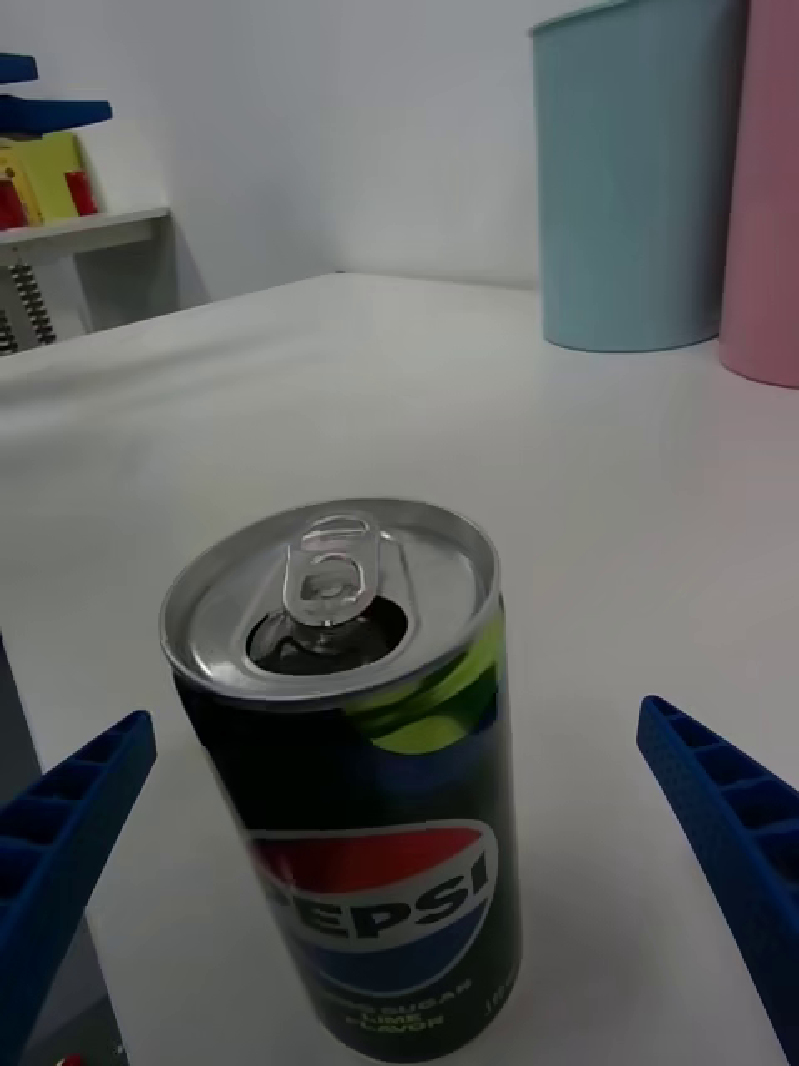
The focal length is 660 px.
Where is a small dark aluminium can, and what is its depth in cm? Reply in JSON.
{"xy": [357, 705], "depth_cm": 8.3}
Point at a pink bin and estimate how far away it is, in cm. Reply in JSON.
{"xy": [761, 297], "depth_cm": 40.0}
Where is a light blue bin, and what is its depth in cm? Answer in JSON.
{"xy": [636, 130], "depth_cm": 42.6}
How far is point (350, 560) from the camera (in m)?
0.11
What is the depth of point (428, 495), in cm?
34.4
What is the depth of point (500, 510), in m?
0.32
